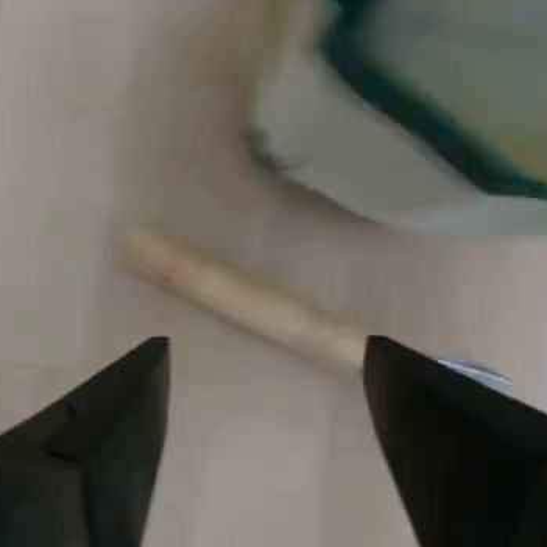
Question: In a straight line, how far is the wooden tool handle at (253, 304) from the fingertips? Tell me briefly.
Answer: The distance from the fingertips to the wooden tool handle at (253, 304) is 6.9 centimeters.

